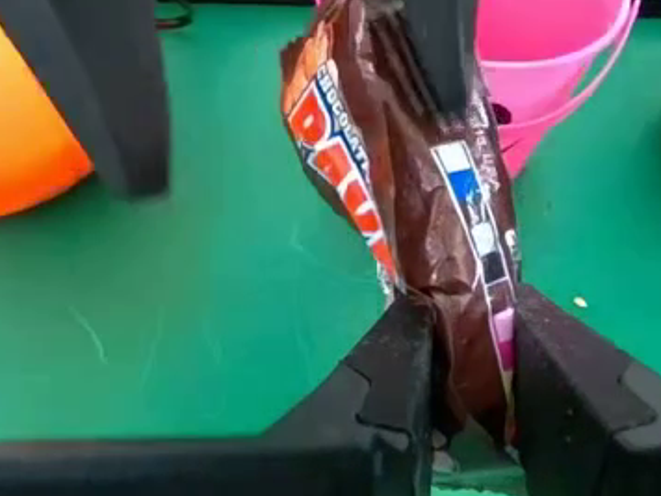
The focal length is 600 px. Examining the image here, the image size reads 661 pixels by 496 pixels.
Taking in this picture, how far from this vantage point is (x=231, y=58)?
400 millimetres

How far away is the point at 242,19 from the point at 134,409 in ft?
0.894

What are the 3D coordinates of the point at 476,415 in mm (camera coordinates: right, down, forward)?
(23, 26, 92)

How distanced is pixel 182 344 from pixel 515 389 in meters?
0.226

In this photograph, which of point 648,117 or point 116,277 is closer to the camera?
point 116,277

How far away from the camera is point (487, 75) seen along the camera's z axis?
241 mm

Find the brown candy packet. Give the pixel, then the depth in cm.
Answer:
(407,168), 9.7 cm

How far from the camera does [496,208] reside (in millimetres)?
96

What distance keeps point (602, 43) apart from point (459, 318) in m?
0.200

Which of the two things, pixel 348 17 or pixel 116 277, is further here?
pixel 116 277

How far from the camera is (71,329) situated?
298mm

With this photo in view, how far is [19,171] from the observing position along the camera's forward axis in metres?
0.293

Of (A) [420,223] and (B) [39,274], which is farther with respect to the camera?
(B) [39,274]

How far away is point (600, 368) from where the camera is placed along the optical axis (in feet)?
0.233

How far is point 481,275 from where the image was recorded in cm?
9.3

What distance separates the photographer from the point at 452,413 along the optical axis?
0.304ft

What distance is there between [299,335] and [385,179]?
206 millimetres

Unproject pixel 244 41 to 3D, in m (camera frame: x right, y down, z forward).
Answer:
(-0.057, -0.139, 0.409)
